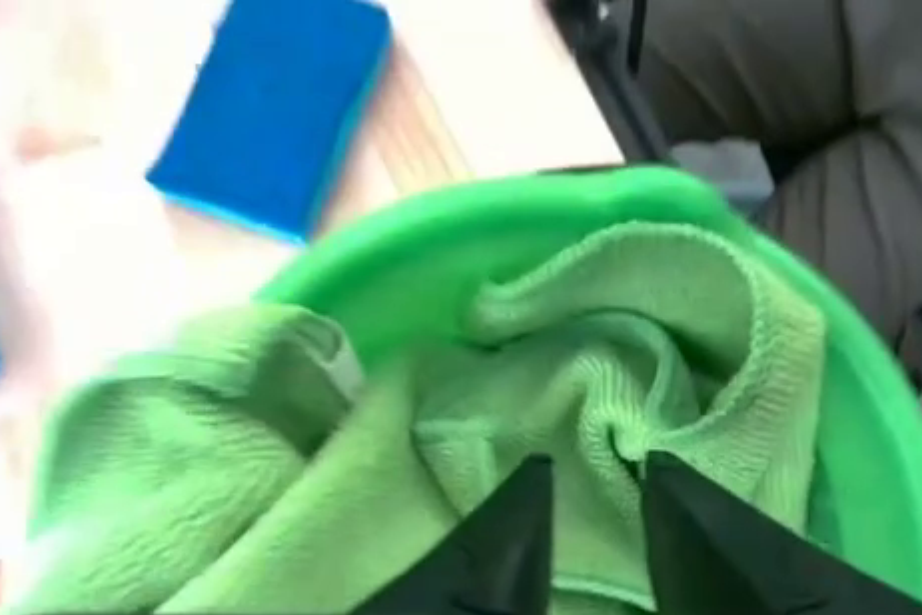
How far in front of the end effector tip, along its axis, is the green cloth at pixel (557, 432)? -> 44 mm
